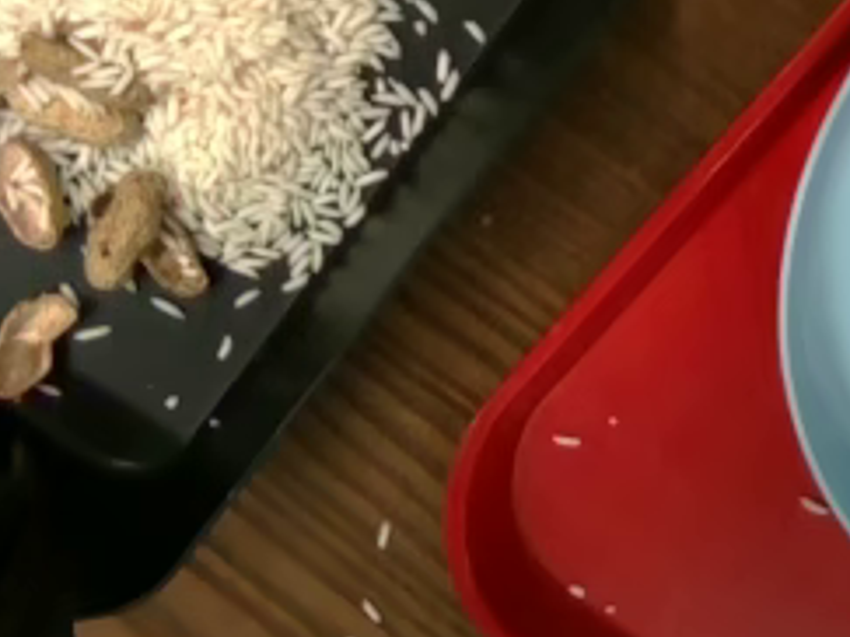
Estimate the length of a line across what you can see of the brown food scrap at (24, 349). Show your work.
Actual span: about 2.4 cm
Opposite edges: (1, 396), (51, 296)
Span in the image = sqrt((51 - 1)^2 + (396 - 296)^2) = 112 px
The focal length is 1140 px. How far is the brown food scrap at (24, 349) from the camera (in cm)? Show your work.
Depth = focal length * actual span / span in the image = 1140 * 2.4 / 112 = 24.4 cm
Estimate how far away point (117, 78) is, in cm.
21.6
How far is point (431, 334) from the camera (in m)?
0.249
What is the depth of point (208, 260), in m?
0.239
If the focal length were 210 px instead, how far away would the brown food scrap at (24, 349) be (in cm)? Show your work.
Depth = focal length * actual span / span in the image = 210 * 2.4 / 112 = 4.5 cm
